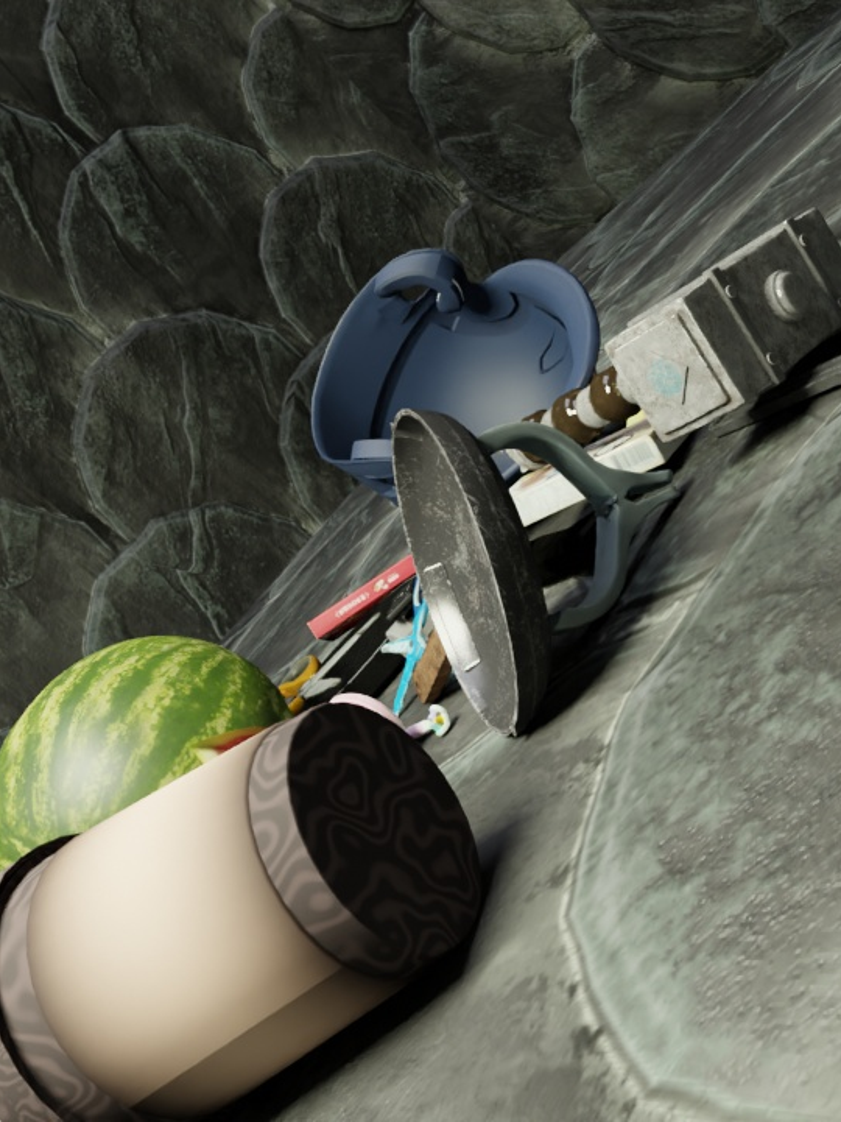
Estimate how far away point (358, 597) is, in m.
1.47
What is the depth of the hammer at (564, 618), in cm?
111.2
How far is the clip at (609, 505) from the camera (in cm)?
89.7
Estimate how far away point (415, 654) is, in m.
1.12
